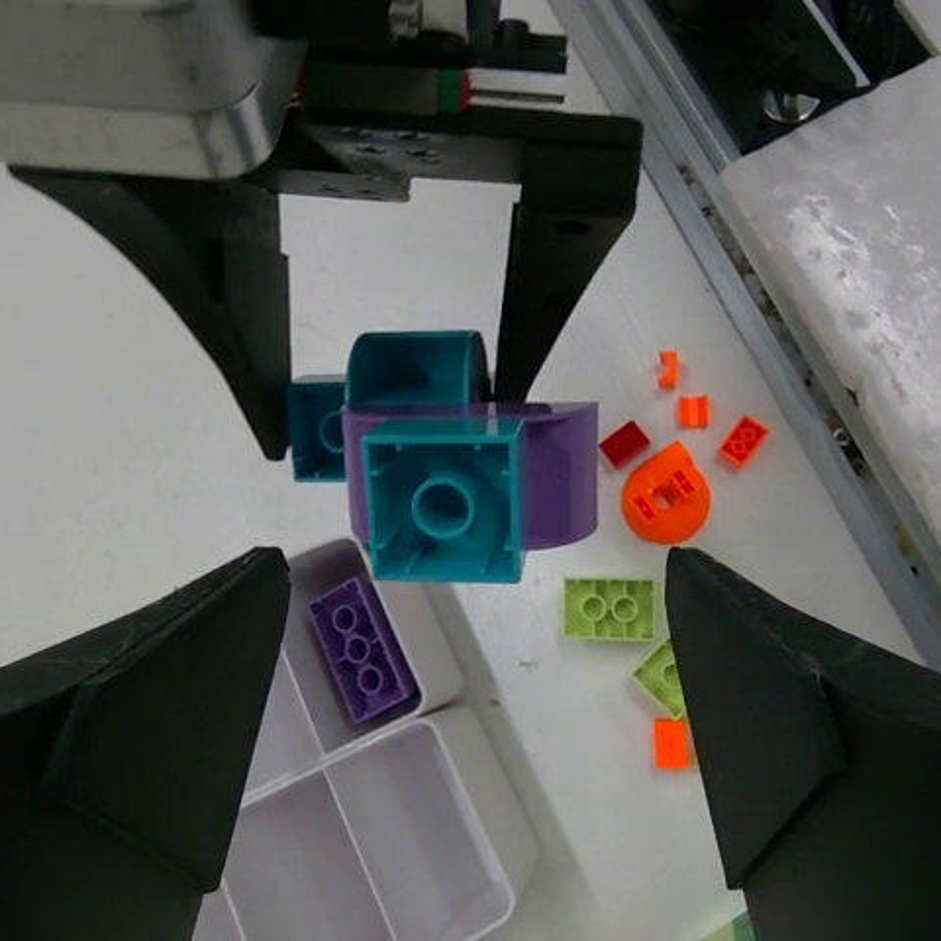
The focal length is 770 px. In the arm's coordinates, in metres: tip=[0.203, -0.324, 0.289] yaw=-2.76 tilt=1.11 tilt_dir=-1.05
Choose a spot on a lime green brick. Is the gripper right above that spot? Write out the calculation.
Lime green brick: at (604, 608)
Going straight down, the gripper lands at: (487, 570)
Offset right in the image ≈ -0.010 m, after correcting for the viewing angle (in raw pixels, the point is right of the landing spot)
Offset up in the image ≈ 0.002 m
Image right, in the arm's axes = (cos(yaw), sin(yaw)) = (cos(-2.76), sin(-2.76)) = (-0.928, -0.372)
Image up, in the arm's axes = (-sin(yaw), cos(yaw)) = (0.372, -0.928)
Move = offset right × image right + offset up × image up = -0.010 × (-0.928, -0.372) + 0.002 × (0.372, -0.928) = (0.010, 0.002) m
Goal = tip + move = (0.203, -0.324) + (0.010, 0.002) = (0.213, -0.322) m
Distance to move = √(0.010² + 0.002²) = 0.010 m
Lined up (within 0.02 m)? 0.010 < 0.02, so yes
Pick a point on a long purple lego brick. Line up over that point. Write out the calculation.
Long purple lego brick: at (561, 432)
Going straight down, the gripper lands at: (487, 570)
Offset right in the image ≈ 0.015 m
Offset up in the image ≈ 0.032 m
Image right, in the arm's axes = (cos(yaw), sin(yaw)) = (cos(-2.76), sin(-2.76)) = (-0.928, -0.372)
Image up, in the arm's axes = (-sin(yaw), cos(yaw)) = (0.372, -0.928)
Move = offset right × image right + offset up × image up = 0.015 × (-0.928, -0.372) + 0.032 × (0.372, -0.928) = (-0.002, -0.035) m
Goal = tip + move = (0.203, -0.324) + (-0.002, -0.035) = (0.201, -0.359) m
Distance to move = √((-0.002)² + (-0.035)²) = 0.035 m
Lined up before the move (within 0.02 m)? 0.035 ≥ 0.02, so no
